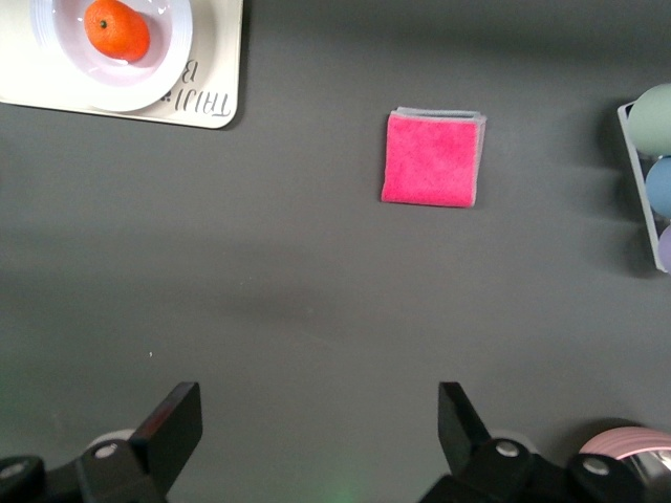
the cream bear tray at [201, 100] depth (from camera) - 0.56m.
the pink cloth real width - 0.12m.
camera-to-plate at [112, 84] distance - 0.57m.
depth at the pink cloth - 0.52m.
